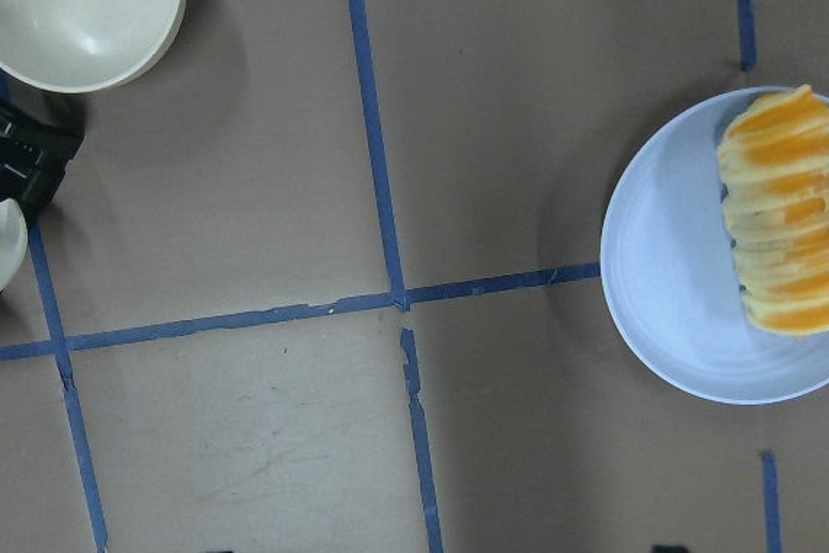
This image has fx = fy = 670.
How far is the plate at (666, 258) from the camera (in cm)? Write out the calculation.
Real span ≈ 19.1 cm
Edges: (678, 117), (747, 404)
Span in the image = √((747 - 678)² + (404 - 117)²) = 295 px
Depth = focal length × real span / span in the image = 670 × 19.1 / 295 = 43.4 cm
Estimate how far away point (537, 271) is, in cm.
45.7
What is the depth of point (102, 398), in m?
0.477
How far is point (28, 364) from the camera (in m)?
0.475
